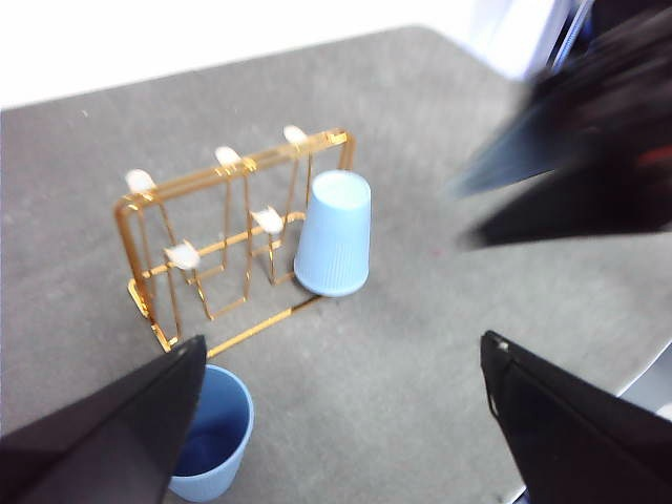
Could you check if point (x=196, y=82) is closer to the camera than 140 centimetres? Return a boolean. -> True
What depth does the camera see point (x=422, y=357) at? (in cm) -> 52.0
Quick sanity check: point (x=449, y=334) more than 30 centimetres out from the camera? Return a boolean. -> True
